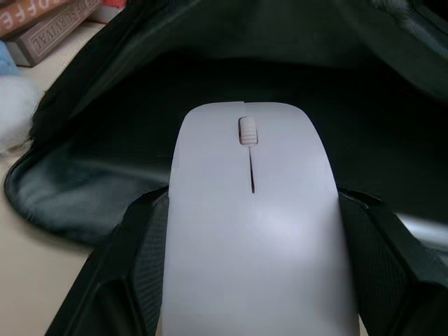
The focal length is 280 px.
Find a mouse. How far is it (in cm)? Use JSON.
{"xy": [257, 264], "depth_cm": 7.7}
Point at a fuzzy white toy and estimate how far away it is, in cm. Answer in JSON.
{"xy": [21, 96], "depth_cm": 18.8}
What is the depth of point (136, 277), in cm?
6.0
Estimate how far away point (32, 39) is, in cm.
31.7
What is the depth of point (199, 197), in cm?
8.8
